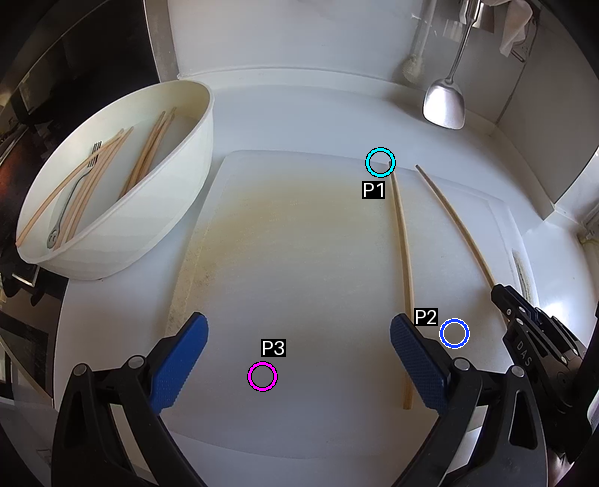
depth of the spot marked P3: 13.3 centimeters
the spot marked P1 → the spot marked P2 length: 20.5 centimeters
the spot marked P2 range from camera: 14.7 centimeters
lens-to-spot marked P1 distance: 25.1 centimeters
